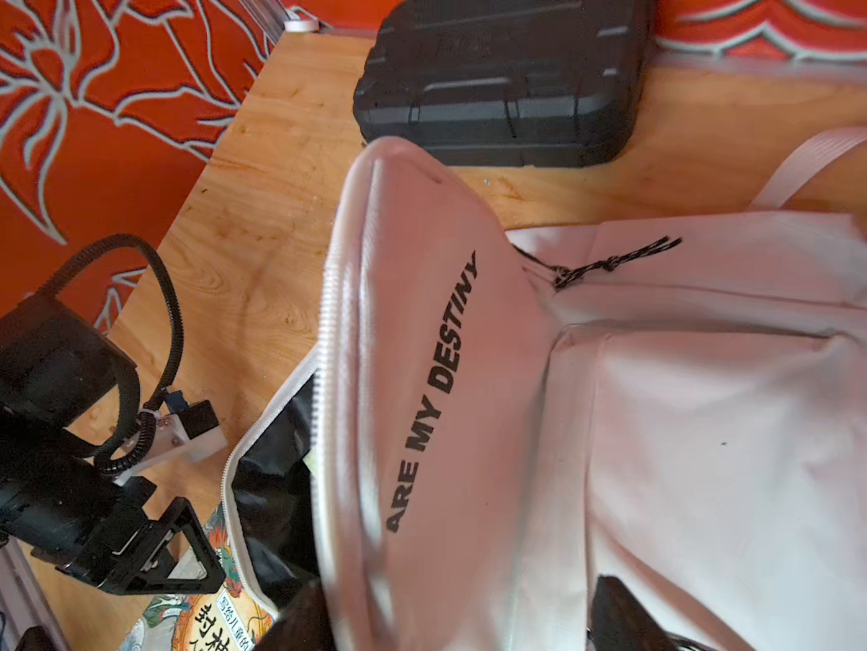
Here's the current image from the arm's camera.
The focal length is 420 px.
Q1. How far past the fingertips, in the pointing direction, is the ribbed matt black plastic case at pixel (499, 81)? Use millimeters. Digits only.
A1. 317

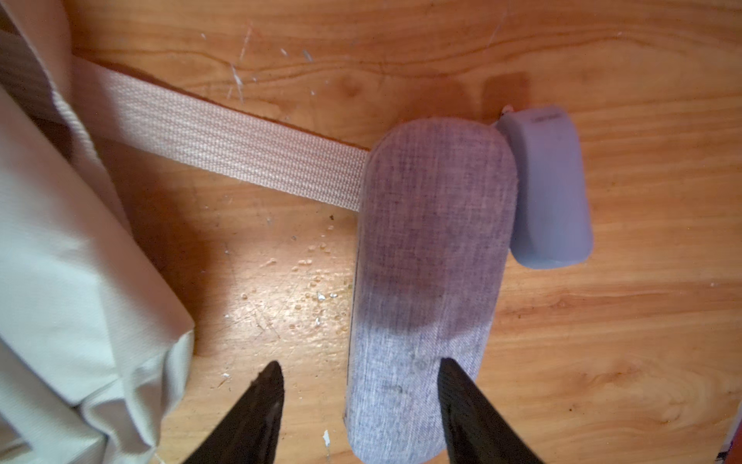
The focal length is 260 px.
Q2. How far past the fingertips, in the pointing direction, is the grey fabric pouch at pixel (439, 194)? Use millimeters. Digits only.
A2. 23

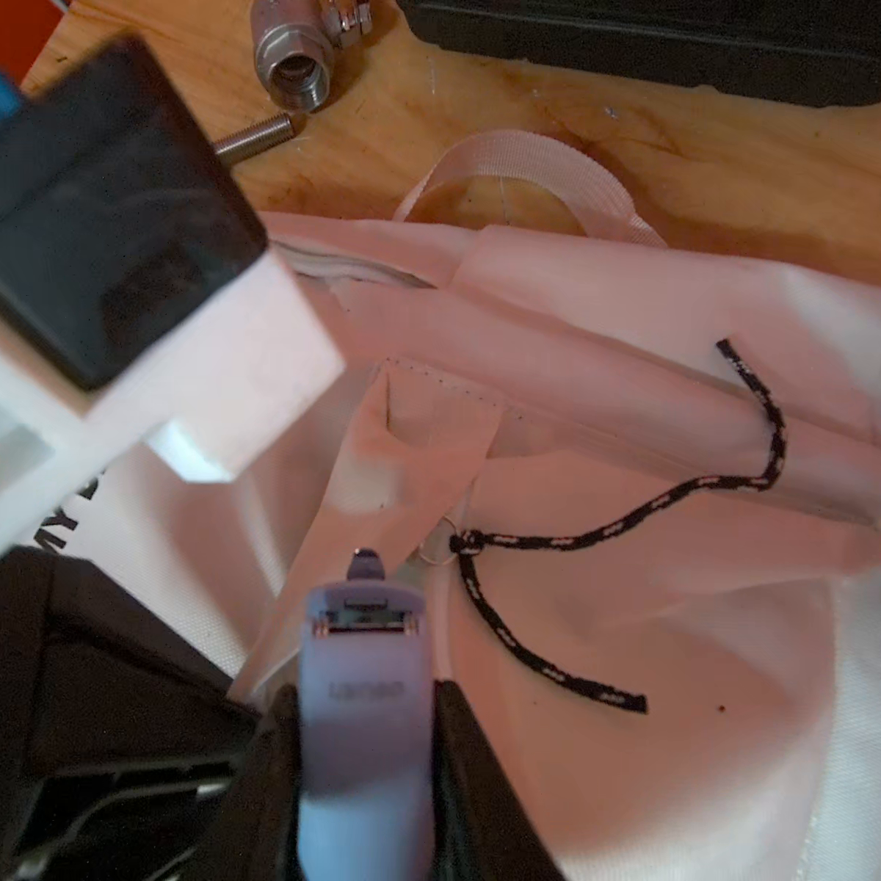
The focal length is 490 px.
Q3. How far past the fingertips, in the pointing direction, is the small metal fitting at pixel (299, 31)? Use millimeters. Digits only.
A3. 275

